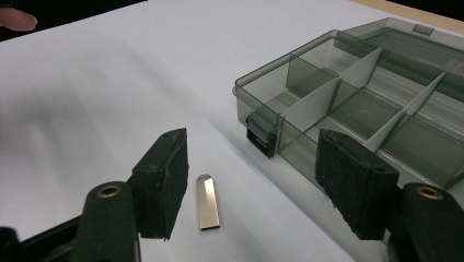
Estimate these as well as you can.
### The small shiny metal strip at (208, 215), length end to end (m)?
0.036

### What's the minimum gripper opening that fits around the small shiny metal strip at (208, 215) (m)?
0.013

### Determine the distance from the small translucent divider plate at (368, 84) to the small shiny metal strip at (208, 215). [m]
0.194

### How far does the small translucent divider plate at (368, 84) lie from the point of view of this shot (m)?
0.230

